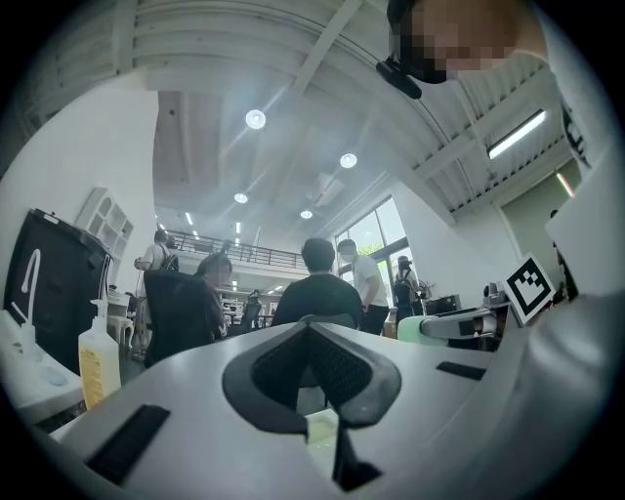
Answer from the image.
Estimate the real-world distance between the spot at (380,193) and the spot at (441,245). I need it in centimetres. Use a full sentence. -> In the real scene, the spot at (380,193) and the spot at (441,245) are separated by 281.0 centimetres, point to point.
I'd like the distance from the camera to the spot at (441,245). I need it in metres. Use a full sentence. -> The range from the camera to the spot at (441,245) is 2.790 metres.
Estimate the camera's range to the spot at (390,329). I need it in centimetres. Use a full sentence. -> The spot at (390,329) sits 318.0 centimetres from the camera.
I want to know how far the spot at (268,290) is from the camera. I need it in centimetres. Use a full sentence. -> The depth of the spot at (268,290) is 630.9 centimetres.
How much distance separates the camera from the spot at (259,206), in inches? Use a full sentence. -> The spot at (259,206) is at a depth of 232.1 inches.
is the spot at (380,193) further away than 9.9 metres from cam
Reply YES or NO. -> NO
